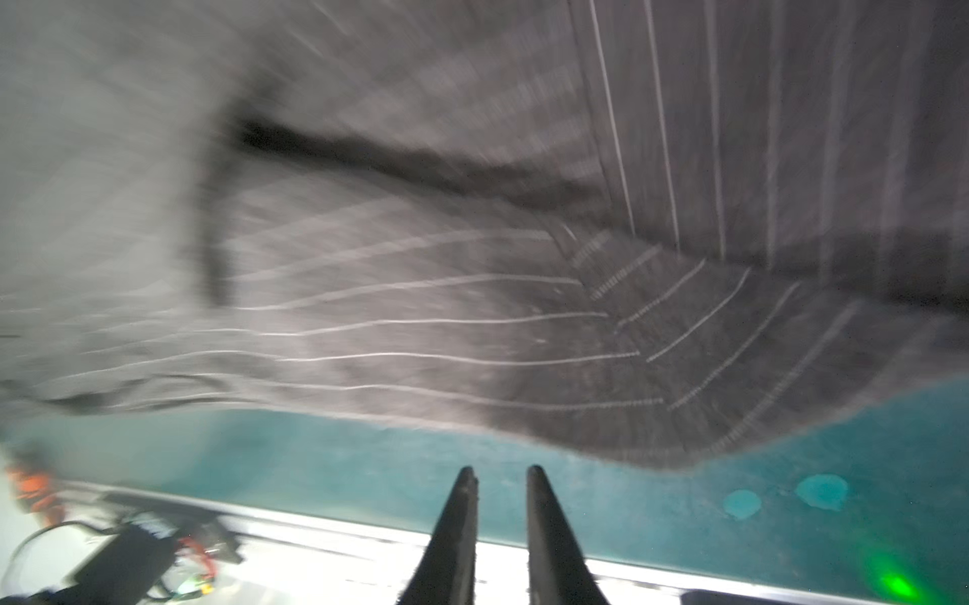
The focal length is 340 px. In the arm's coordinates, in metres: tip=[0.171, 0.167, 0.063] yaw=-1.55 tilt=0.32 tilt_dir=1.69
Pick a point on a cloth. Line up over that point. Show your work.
Cloth: at (445, 137)
Spot straight below the gripper: (526, 365)
Offset right in the image ≈ -0.024 m
Offset up in the image ≈ 0.080 m
Image right, in the arm's axes = (cos(yaw), sin(yaw)) = (cos(-1.55), sin(-1.55)) = (0.021, -1.000)
Image up, in the arm's axes = (-sin(yaw), cos(yaw)) = (1.000, 0.021)
Move = offset right × image right + offset up × image up = -0.024 × (0.021, -1.000) + 0.080 × (1.000, 0.021) = (0.079, 0.026) m
New position = tip + move = (0.171, 0.167) + (0.079, 0.026) = (0.250, 0.193) m
Length of the move = √(0.079² + 0.026²) = 0.083 m
Lined up already (within 0.02 m)? 0.083 ≥ 0.02, so no
